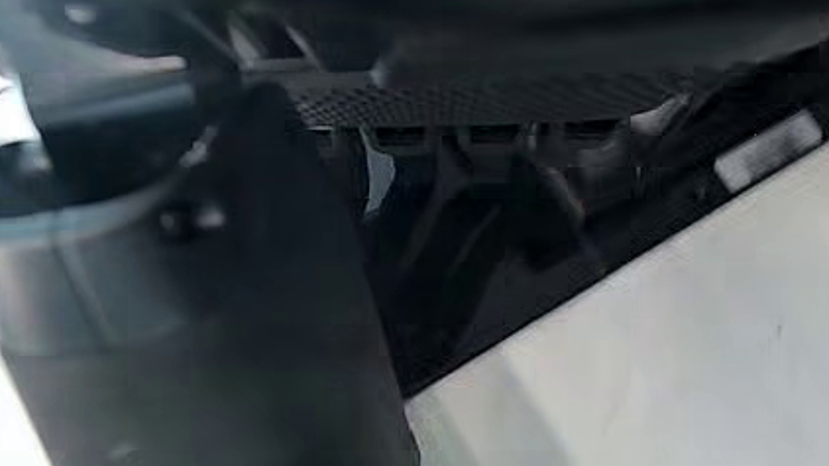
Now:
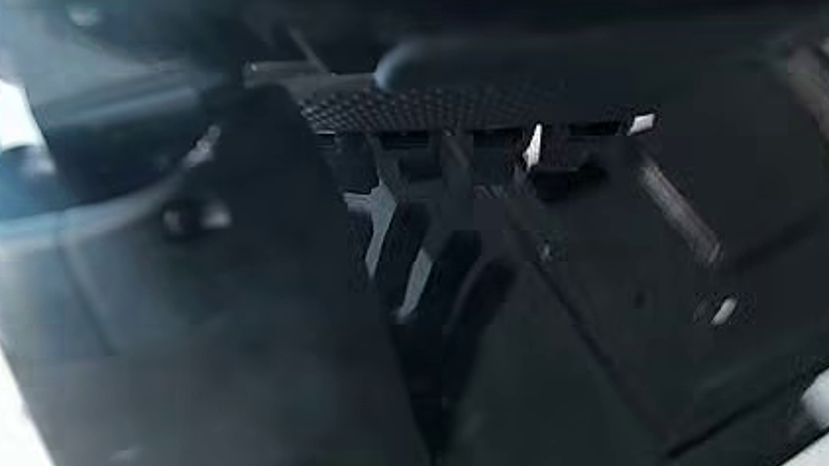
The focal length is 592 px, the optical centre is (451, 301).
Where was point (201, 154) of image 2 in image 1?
on the gripper
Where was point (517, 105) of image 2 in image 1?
on the gripper
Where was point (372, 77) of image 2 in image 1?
on the gripper
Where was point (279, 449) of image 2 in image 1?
on the gripper
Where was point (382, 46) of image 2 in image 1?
on the gripper
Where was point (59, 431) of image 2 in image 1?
on the gripper
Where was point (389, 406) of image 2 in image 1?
on the gripper
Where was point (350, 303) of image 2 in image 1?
on the gripper
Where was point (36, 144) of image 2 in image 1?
on the gripper
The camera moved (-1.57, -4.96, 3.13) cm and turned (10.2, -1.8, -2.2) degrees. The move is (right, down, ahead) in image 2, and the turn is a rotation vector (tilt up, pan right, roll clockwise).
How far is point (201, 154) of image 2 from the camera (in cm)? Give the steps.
Same point in image 1: it moves with the camera, so can't triangulate
Estimated depth ≈ 4.8 cm
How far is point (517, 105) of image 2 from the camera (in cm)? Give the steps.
Same point in image 1: it moves with the camera, so can't triangulate
Estimated depth ≈ 6.4 cm
